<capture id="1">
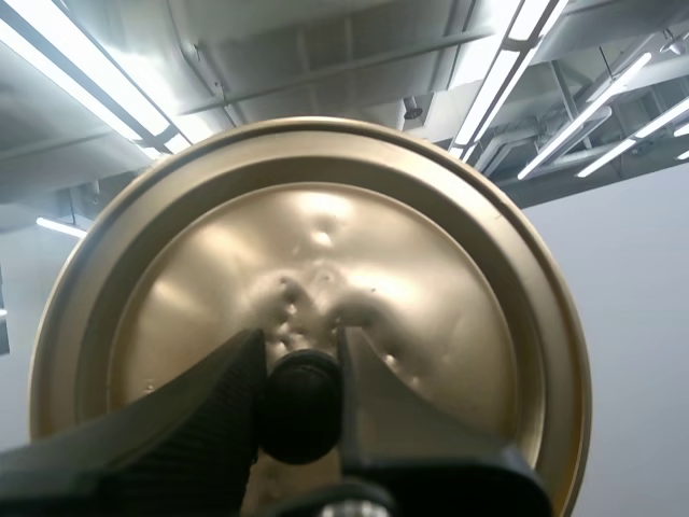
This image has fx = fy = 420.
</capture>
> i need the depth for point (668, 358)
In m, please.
about 0.49 m
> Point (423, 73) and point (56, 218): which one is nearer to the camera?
point (423, 73)
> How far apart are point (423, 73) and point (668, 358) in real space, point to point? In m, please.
about 2.21 m
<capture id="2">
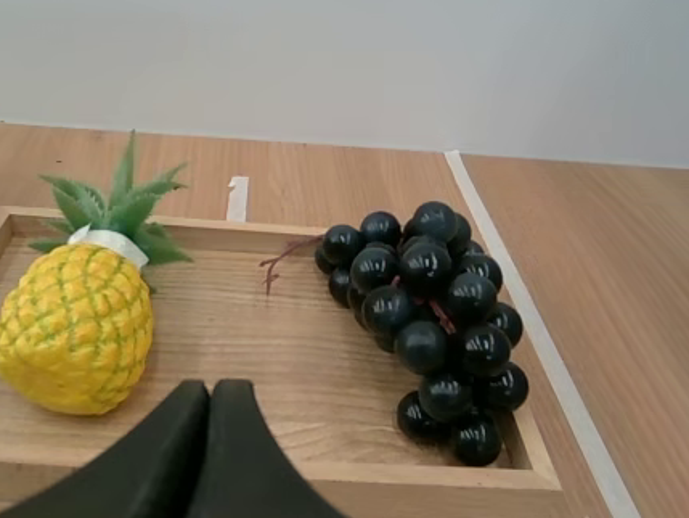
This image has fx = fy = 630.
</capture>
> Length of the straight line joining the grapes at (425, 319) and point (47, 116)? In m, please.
about 0.35 m
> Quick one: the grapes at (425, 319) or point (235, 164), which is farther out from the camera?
point (235, 164)
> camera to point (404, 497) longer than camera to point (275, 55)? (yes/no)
no
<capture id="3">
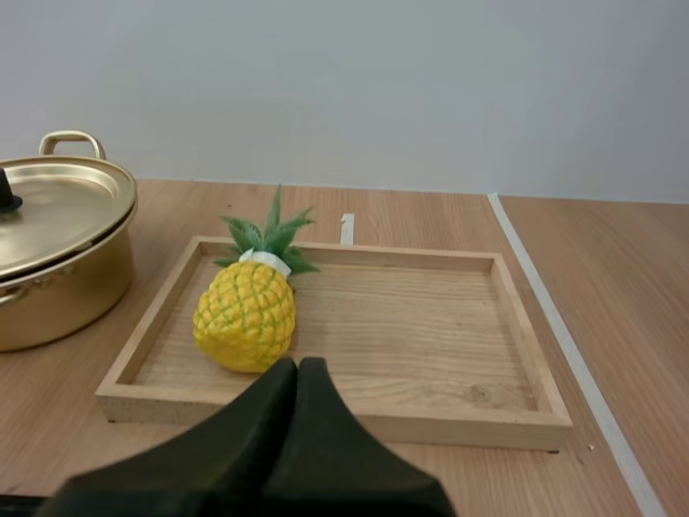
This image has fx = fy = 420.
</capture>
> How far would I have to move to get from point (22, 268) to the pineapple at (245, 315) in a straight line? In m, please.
about 0.13 m
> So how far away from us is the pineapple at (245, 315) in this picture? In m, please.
about 0.23 m
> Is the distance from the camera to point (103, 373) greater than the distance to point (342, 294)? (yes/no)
no
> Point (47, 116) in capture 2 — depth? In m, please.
about 0.45 m
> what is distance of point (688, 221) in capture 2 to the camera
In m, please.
about 0.46 m
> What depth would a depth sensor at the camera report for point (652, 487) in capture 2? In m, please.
about 0.27 m
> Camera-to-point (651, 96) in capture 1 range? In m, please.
about 4.52 m
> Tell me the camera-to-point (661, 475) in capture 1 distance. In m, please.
about 0.48 m
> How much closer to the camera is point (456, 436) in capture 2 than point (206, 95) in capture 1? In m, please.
1.89 m
